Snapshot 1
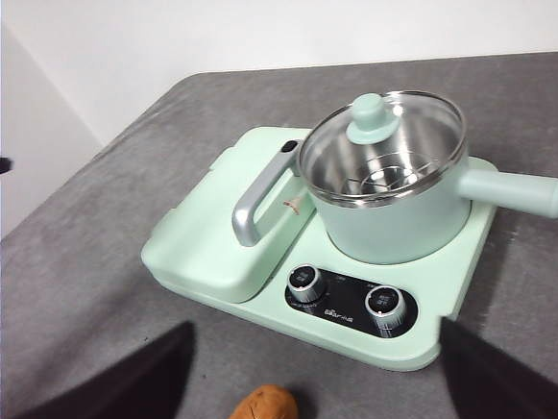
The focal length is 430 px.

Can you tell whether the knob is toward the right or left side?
right
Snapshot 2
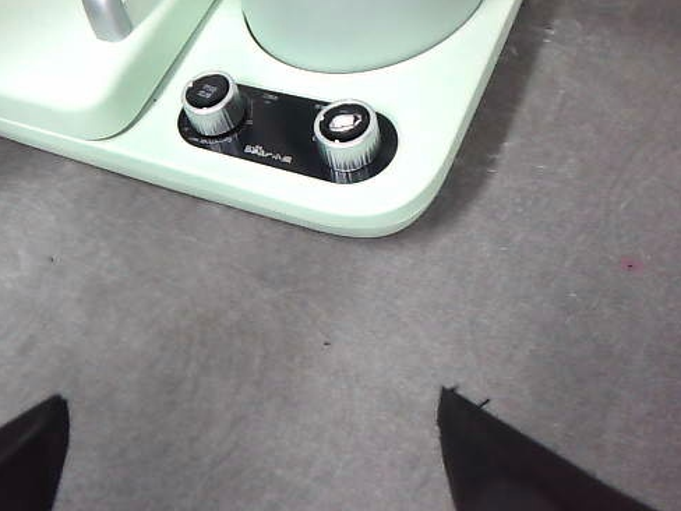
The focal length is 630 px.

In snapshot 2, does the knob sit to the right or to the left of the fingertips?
left
